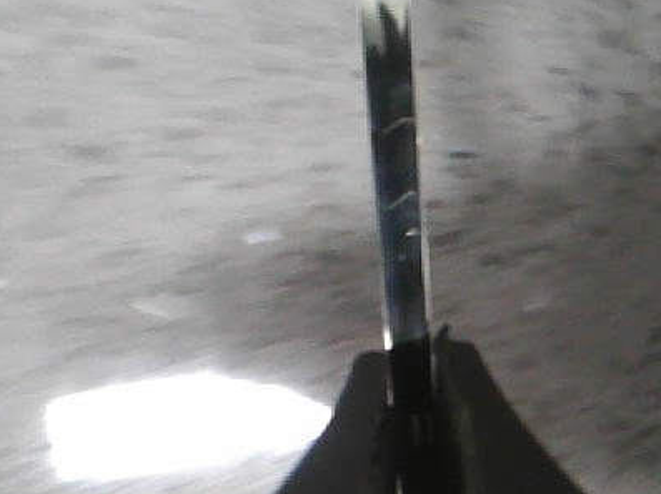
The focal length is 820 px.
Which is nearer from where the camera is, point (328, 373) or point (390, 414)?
point (390, 414)

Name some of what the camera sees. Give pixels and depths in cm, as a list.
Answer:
- slim shiny silver utensil [388, 90]: 9.6 cm

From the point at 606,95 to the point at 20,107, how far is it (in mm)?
105

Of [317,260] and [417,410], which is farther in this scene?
[317,260]

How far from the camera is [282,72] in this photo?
145 millimetres

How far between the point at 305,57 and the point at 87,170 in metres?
0.045

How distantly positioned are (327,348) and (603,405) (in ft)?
0.162

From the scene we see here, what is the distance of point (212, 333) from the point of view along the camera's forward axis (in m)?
0.153

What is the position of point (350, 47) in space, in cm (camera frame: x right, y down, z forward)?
(0.3, -3.5, 14.2)

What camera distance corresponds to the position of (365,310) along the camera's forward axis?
0.148 m

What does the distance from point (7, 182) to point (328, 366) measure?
68 millimetres

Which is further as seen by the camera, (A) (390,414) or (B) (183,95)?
(B) (183,95)

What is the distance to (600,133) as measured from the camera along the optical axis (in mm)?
136

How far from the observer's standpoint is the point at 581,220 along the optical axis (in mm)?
138

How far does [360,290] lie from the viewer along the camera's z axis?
0.147 m

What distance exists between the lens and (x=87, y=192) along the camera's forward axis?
15.4cm

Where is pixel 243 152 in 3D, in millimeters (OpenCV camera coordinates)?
(-15, -17, 148)

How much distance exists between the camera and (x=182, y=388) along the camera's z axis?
155 millimetres
